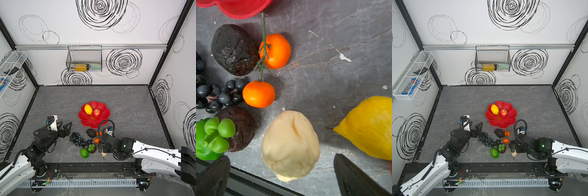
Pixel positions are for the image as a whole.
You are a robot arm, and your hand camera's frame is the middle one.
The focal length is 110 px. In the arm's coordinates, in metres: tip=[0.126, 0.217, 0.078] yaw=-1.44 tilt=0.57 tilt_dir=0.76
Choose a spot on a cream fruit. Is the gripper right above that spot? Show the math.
Cream fruit: pixel (290, 145)
Where the gripper would land: (282, 156)
Error right in the image ≈ 0.006 m
Error up in the image ≈ 0.009 m
Image right, in the arm's axes = (cos(yaw), sin(yaw)) = (cos(-1.44), sin(-1.44)) = (0.130, -0.991)
Image up, in the arm's axes = (-sin(yaw), cos(yaw)) = (0.991, 0.130)
Move = error right · image right + error up · image up = 0.006 · (0.130, -0.991) + 0.009 · (0.991, 0.130) = (0.010, -0.005) m
Goal = tip + move = (0.126, 0.217) + (0.010, -0.005) = (0.136, 0.212) m
Distance to move = √(0.010² + (-0.005)²) = 0.011 m
Lined up (within 0.02 m)? 0.011 < 0.02, so yes
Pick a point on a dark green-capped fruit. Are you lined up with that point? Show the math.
Dark green-capped fruit: pixel (240, 129)
Where the gripper would land: (282, 156)
Error right in the image ≈ -0.066 m
Error up in the image ≈ 0.012 m
Image right, in the arm's axes = (cos(yaw), sin(yaw)) = (cos(-1.44), sin(-1.44)) = (0.130, -0.991)
Image up, in the arm's axes = (-sin(yaw), cos(yaw)) = (0.991, 0.130)
Move = error right · image right + error up · image up = -0.066 · (0.130, -0.991) + 0.012 · (0.991, 0.130) = (0.003, 0.067) m
Goal = tip + move = (0.126, 0.217) + (0.003, 0.067) = (0.129, 0.284) m
Distance to move = √(0.003² + 0.067²) = 0.067 m
Lined up (within 0.02 m)? 0.067 ≥ 0.02, so no
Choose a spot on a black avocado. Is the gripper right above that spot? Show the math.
Black avocado: pixel (235, 49)
Where the gripper would land: (282, 156)
Error right in the image ≈ -0.062 m
Error up in the image ≈ 0.103 m
Image right, in the arm's axes = (cos(yaw), sin(yaw)) = (cos(-1.44), sin(-1.44)) = (0.130, -0.991)
Image up, in the arm's axes = (-sin(yaw), cos(yaw)) = (0.991, 0.130)
Move = error right · image right + error up · image up = -0.062 · (0.130, -0.991) + 0.103 · (0.991, 0.130) = (0.094, 0.075) m
Goal = tip + move = (0.126, 0.217) + (0.094, 0.075) = (0.220, 0.292) m
Distance to move = √(0.094² + 0.075²) = 0.120 m
Lined up (within 0.02 m)? 0.120 ≥ 0.02, so no
